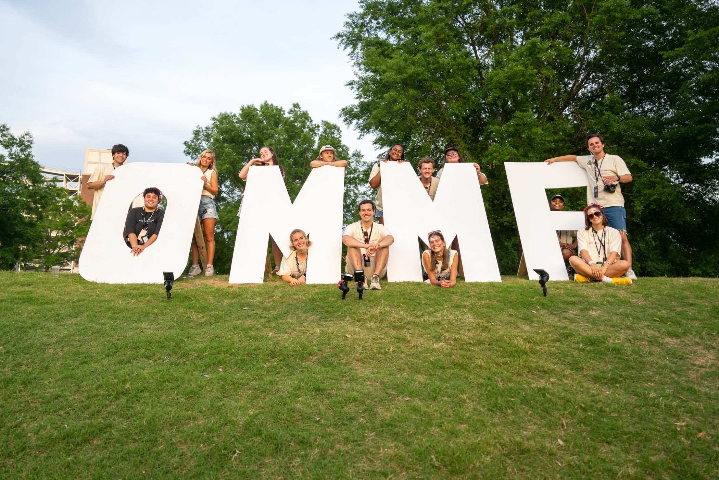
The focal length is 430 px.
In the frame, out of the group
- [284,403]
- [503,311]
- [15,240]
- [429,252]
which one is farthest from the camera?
[15,240]

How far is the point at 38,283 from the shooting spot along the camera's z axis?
22.6ft

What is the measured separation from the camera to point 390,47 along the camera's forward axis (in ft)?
48.0

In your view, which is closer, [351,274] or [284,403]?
[284,403]

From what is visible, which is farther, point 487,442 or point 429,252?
point 429,252

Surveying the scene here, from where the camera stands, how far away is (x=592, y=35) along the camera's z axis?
39.1 feet

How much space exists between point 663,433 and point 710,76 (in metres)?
9.91

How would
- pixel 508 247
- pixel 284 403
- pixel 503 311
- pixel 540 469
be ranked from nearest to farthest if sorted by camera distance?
pixel 540 469
pixel 284 403
pixel 503 311
pixel 508 247

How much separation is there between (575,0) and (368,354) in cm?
1263

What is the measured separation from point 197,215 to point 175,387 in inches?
173

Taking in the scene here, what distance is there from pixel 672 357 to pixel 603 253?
2990 mm

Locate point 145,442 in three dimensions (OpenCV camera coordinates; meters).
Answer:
(-1.54, 1.45, 3.08)

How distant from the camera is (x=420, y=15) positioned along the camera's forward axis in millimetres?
13516

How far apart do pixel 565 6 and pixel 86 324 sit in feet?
47.9

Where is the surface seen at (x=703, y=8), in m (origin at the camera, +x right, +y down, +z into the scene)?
(8.65, -5.82, 10.75)

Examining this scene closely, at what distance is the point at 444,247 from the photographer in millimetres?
7023

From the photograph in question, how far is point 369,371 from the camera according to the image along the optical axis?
161 inches

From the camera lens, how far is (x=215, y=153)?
2414 cm

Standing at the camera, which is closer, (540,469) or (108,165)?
(540,469)

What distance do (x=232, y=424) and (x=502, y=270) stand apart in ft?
53.3

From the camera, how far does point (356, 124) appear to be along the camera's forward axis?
17203 millimetres

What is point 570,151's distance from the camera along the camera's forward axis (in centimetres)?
1250

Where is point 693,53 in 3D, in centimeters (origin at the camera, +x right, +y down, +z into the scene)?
(790, -441, 1012)
